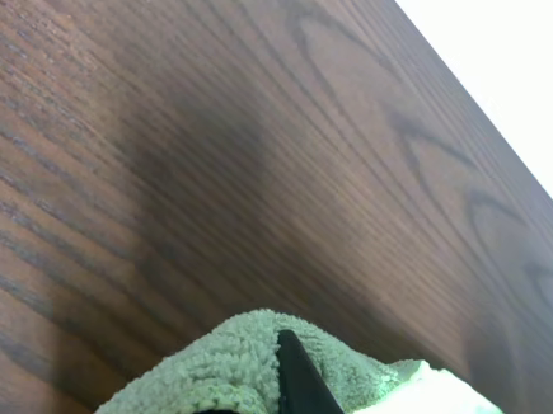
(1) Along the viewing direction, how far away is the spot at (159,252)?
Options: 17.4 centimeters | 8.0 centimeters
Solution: 17.4 centimeters
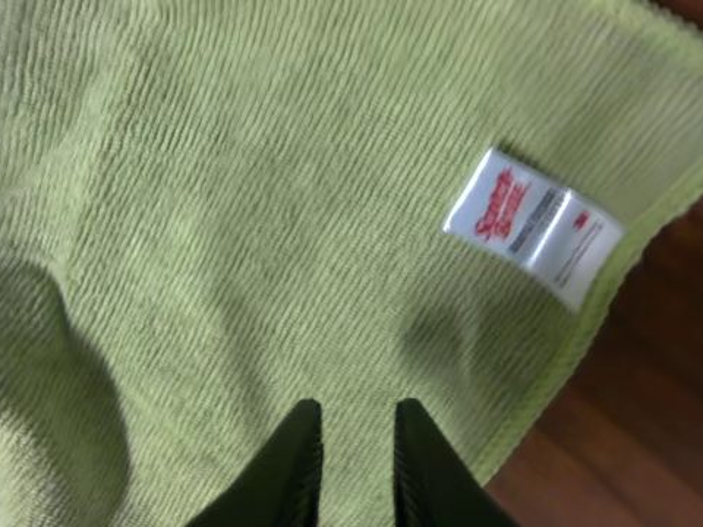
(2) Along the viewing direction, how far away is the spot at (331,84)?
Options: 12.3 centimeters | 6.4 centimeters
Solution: 12.3 centimeters
